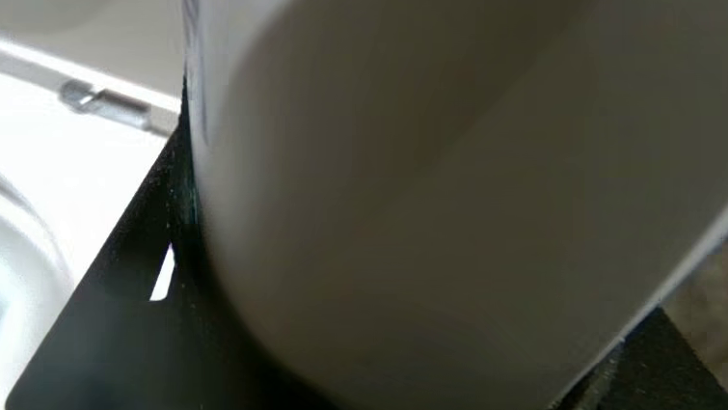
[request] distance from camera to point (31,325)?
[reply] 43.1 centimeters
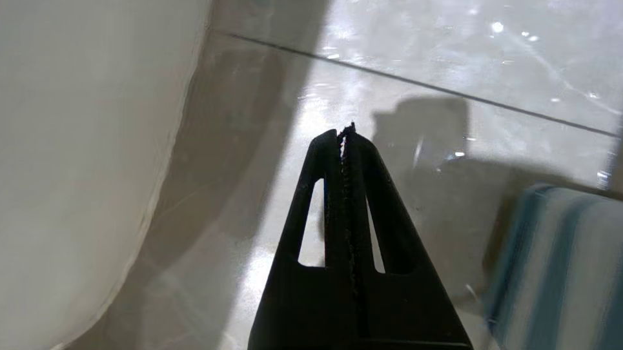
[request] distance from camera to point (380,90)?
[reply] 29.5 centimeters
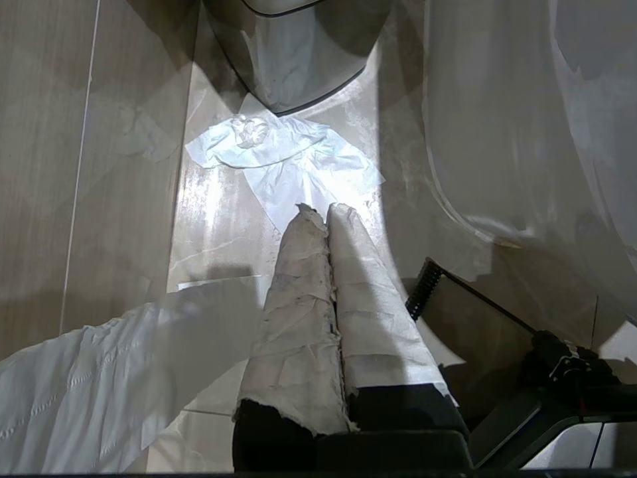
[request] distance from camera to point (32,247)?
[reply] 28.5 centimeters
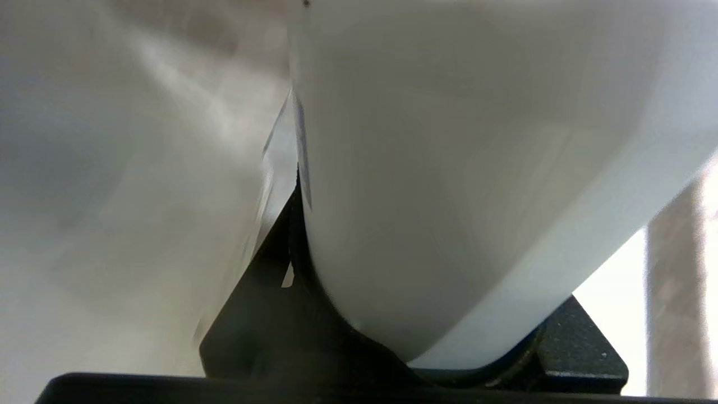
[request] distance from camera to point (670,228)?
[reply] 26.6 centimeters
